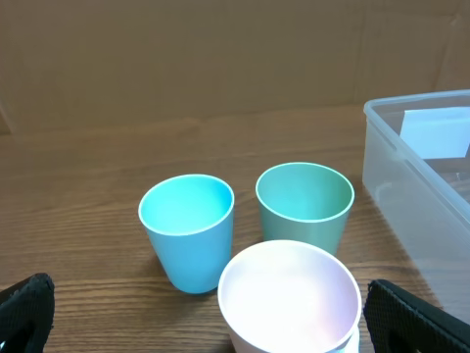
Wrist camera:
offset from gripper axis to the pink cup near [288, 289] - 5.3 centimeters to the right, 9.4 centimeters down
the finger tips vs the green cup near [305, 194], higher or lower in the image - lower
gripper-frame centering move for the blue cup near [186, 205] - 2.4 centimeters to the left, 7.8 centimeters down
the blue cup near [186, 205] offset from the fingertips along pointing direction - 17.9 centimeters
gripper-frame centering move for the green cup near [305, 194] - 8.6 centimeters to the right, 7.1 centimeters down
